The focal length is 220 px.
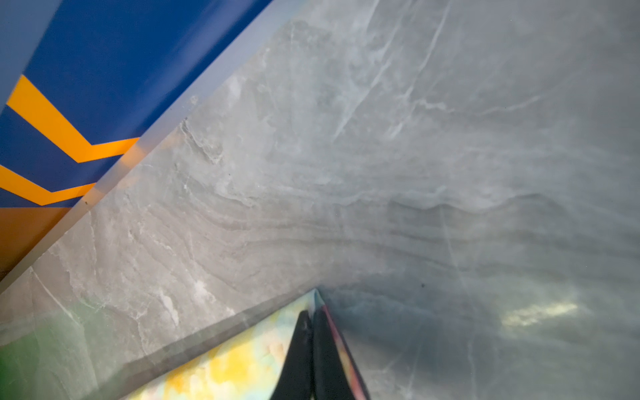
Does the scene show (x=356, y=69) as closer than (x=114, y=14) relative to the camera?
Yes

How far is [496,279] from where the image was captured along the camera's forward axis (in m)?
0.08

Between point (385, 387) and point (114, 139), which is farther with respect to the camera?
point (114, 139)

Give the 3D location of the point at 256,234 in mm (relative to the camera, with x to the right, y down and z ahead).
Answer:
(-29, 20, 118)

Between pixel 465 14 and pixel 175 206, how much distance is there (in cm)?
17.3

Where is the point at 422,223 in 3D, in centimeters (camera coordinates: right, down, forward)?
(4.2, 1.1, 8.6)

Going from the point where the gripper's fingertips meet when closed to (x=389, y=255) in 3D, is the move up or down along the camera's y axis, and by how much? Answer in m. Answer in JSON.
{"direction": "up", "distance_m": 0.027}

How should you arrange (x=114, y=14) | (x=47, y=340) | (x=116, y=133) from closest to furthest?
(x=114, y=14)
(x=116, y=133)
(x=47, y=340)

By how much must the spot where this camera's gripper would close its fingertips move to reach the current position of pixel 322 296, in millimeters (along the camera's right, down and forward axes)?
(5, -7, 7)

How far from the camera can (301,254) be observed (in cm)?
10.7

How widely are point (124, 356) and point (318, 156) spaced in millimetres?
198

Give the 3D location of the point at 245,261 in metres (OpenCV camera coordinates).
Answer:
(-0.036, 0.034, 0.121)

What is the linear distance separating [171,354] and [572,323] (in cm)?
19.4

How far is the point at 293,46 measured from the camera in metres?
0.11

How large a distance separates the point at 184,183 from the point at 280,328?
0.10 m

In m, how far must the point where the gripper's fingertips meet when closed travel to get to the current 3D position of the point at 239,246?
0.05

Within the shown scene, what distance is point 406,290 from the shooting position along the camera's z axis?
0.287ft

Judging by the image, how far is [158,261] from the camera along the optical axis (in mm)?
151

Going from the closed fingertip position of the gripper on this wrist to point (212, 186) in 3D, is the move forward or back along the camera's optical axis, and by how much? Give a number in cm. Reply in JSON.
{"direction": "forward", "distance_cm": 3.8}

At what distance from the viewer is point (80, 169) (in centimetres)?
20.6

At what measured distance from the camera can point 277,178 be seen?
11.4 cm

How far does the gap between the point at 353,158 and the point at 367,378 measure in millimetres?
86

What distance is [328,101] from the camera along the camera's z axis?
0.10 meters

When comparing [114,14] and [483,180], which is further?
[114,14]

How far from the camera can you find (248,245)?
0.12 m

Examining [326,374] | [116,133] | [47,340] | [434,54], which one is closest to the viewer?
[326,374]

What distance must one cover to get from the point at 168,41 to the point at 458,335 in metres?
0.21
